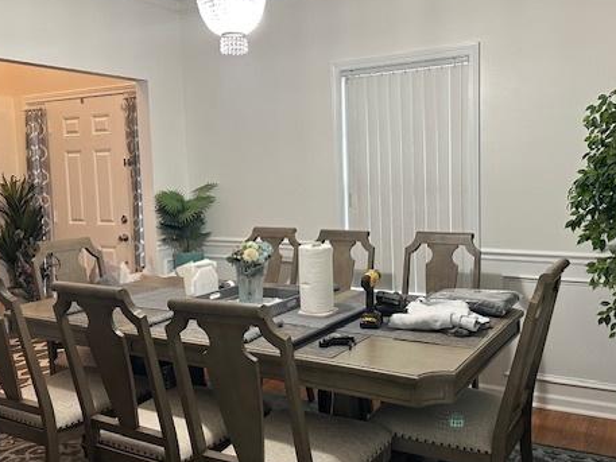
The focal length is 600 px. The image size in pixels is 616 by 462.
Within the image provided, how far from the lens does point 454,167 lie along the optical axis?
148 inches

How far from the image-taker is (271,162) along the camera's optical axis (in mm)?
4519

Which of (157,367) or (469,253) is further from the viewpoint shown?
(469,253)

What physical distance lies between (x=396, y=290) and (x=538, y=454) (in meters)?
1.43

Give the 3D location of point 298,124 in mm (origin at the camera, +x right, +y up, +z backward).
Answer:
(-66, 779, -4353)

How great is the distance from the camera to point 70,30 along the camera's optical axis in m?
4.10

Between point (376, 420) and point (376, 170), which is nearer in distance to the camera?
point (376, 420)

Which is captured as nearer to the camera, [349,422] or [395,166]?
[349,422]

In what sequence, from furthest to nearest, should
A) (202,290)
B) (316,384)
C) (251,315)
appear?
(202,290)
(316,384)
(251,315)

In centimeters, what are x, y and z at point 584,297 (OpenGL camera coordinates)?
(162, -39, -340)

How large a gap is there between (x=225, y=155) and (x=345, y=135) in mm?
1078

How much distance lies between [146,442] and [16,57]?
272 cm

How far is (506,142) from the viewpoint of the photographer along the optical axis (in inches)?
140

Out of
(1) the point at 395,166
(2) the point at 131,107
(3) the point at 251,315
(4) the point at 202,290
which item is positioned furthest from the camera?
(2) the point at 131,107

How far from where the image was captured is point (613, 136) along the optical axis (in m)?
2.67

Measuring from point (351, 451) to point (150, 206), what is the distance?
10.4ft

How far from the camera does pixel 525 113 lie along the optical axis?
137 inches

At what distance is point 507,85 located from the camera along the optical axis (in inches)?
138

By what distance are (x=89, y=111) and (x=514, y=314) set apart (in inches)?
171

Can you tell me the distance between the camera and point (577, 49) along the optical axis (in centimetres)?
329

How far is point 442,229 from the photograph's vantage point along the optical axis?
3.84 meters

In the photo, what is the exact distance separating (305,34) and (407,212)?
4.86ft

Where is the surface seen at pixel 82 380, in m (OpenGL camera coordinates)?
(-0.85, -0.57, -2.34)
